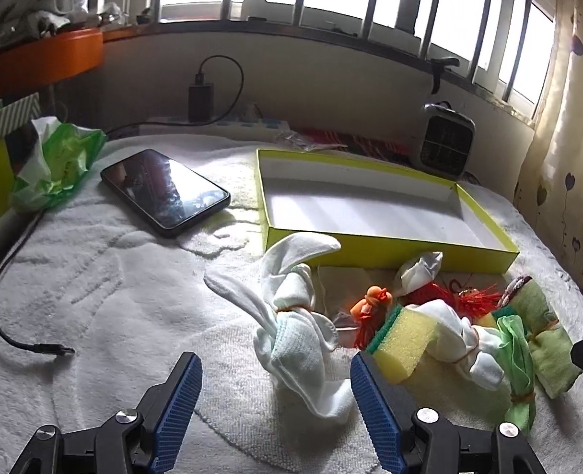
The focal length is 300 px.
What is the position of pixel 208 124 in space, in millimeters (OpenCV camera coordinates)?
(-132, -187, 448)

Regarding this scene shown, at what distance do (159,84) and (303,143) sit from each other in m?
0.331

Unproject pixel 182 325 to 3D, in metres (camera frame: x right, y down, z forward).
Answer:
(-0.067, 0.053, 0.168)

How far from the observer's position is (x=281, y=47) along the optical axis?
0.492 meters

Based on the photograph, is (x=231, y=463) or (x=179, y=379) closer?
(x=179, y=379)

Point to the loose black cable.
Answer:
(52,349)

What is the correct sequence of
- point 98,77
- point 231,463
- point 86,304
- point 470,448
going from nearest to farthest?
point 470,448
point 231,463
point 86,304
point 98,77

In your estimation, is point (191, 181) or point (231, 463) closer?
point (231, 463)

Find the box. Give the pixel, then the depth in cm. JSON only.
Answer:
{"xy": [386, 238], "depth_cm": 21.3}

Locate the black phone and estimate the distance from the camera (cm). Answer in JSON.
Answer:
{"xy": [166, 192], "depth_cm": 26.2}

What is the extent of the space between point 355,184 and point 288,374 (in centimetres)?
27.1

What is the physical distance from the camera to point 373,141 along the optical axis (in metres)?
0.608

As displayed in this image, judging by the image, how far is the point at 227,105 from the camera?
0.544 metres

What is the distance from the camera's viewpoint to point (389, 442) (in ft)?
0.214

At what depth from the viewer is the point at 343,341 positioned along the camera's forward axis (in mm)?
179

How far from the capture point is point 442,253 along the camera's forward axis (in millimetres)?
213

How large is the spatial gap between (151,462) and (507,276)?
1.203ft

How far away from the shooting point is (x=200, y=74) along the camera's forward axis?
43.0cm

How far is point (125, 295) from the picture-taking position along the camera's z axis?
6.91 inches

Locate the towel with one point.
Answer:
[547, 343]

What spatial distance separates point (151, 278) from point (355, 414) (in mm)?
161
